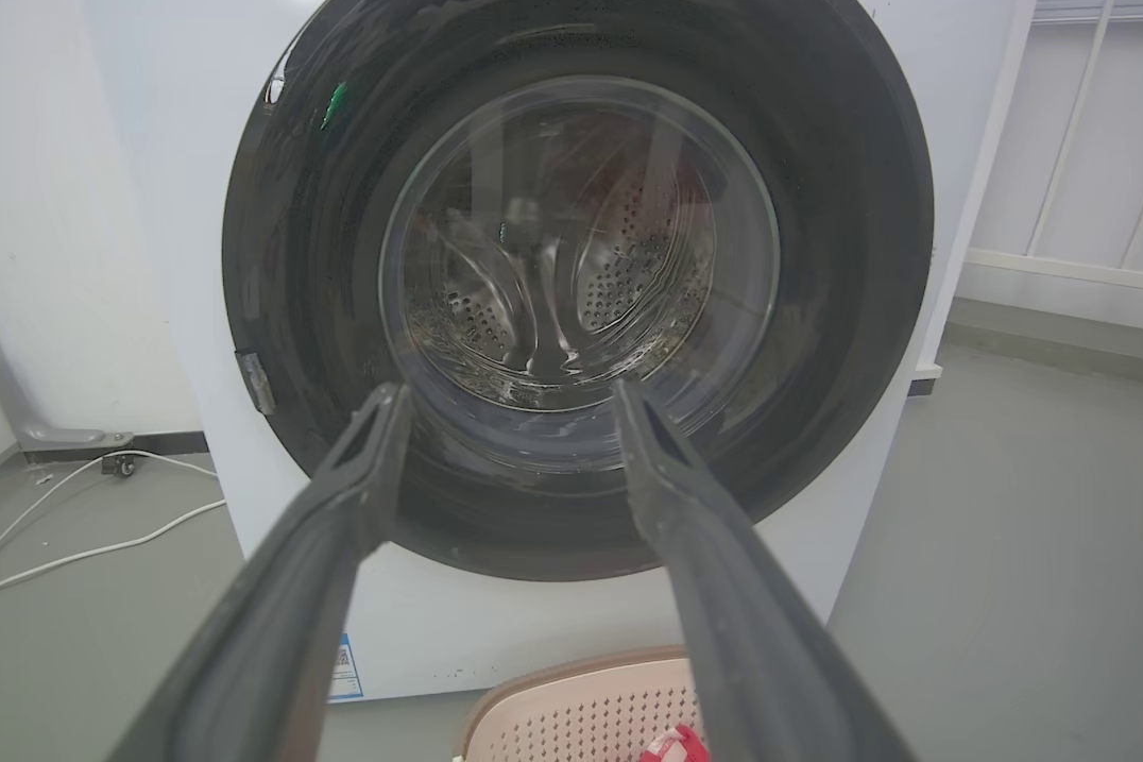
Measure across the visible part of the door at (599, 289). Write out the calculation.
True span ≈ 48.8 cm
Edges: (223, 289), (923, 289)
Span in the image = 923 - 223 = 700 px
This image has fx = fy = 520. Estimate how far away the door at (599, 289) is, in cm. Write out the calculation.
Depth = focal length * true span / span in the image = 520 * 48.8 / 700 = 36.3 cm
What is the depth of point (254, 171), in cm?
31.9
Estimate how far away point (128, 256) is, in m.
0.90
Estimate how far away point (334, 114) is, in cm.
31.2
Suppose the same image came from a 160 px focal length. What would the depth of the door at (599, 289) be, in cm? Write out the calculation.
Depth = focal length * true span / span in the image = 160 * 48.8 / 700 = 11.2 cm
